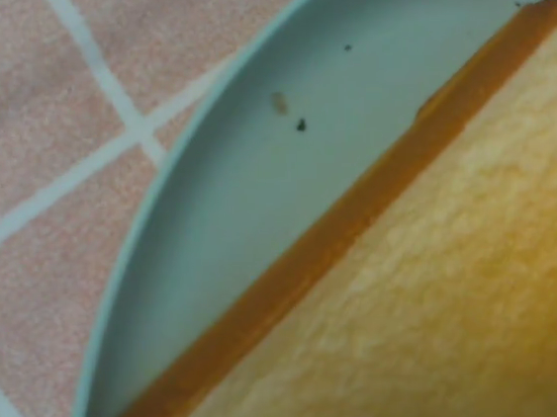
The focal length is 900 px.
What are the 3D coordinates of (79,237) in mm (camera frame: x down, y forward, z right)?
(5, 143, -31)

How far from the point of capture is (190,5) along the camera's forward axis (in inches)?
6.00

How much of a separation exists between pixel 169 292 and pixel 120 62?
38 mm

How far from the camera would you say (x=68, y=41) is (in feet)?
0.47

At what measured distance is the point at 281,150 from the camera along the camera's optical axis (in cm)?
15.5

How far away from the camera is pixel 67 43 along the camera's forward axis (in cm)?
14.2

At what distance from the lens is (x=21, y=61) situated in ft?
0.46

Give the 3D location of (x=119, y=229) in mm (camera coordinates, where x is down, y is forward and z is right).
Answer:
(3, 146, -26)

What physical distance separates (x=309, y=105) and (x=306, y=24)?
15 mm

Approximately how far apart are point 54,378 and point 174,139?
0.140 feet

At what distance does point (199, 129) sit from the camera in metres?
0.14

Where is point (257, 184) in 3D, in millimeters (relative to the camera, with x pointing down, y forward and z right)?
(-4, 153, -4)

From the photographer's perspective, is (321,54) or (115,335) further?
(321,54)

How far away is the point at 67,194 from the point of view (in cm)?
14.2

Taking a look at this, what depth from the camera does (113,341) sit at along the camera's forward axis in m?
0.14

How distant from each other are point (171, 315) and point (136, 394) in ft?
0.04

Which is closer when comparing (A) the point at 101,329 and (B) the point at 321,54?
(A) the point at 101,329

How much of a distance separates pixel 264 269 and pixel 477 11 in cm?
7.0

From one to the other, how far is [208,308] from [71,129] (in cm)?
3.6

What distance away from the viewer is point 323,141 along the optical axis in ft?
0.52
